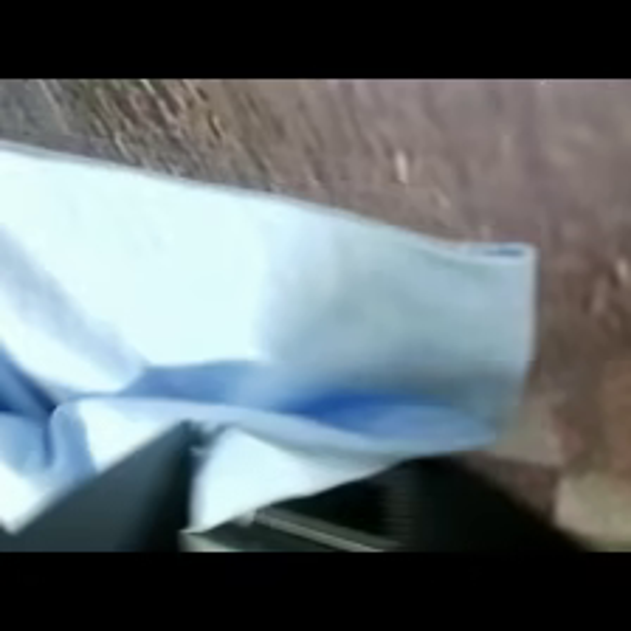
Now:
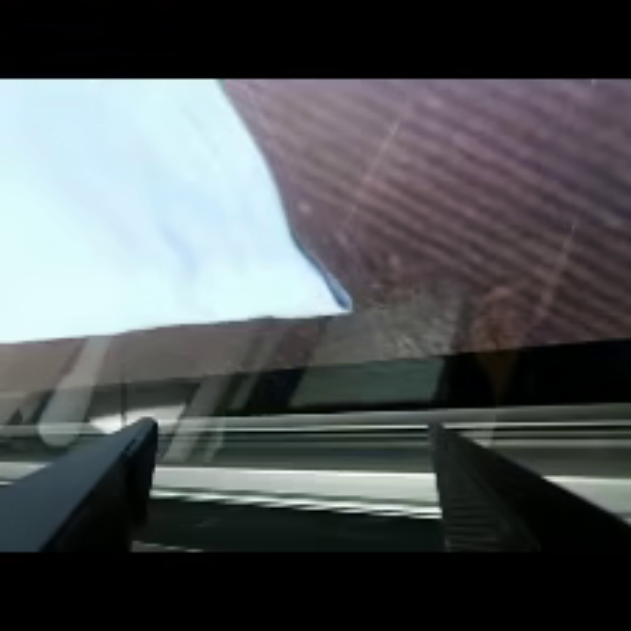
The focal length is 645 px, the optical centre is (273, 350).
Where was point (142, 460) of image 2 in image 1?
on the gripper
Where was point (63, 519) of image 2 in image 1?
on the gripper
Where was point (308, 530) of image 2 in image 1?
out of view
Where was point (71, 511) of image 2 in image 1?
on the gripper
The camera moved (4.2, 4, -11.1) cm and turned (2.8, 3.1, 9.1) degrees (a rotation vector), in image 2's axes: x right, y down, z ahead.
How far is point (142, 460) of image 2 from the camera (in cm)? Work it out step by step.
Match in image 1: it moves with the camera, so can't triangulate
Estimated depth ≈ 15.5 cm
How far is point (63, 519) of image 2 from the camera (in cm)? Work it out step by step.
Match in image 1: it moves with the camera, so can't triangulate
Estimated depth ≈ 11.6 cm
